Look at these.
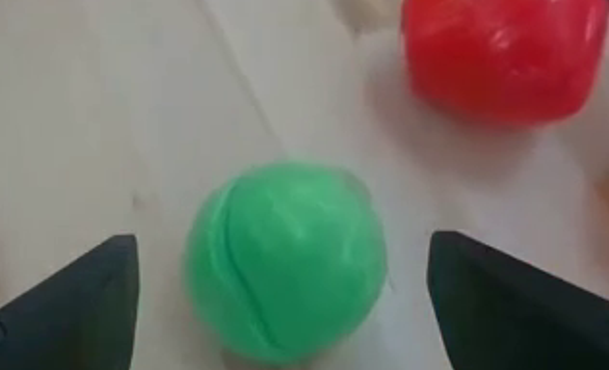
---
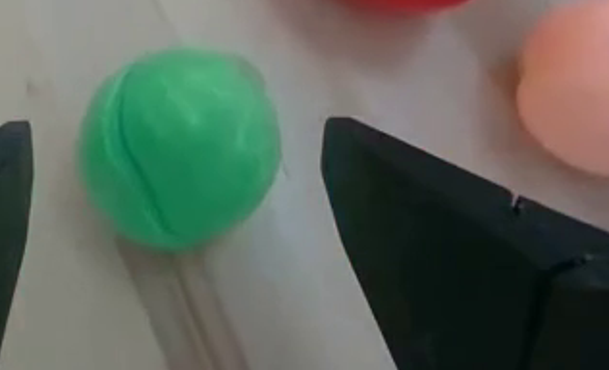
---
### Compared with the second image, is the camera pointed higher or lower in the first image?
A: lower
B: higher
B

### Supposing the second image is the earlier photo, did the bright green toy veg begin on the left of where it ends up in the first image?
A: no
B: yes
B

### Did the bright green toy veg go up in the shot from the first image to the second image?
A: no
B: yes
B

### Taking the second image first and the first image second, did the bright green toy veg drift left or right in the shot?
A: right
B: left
A

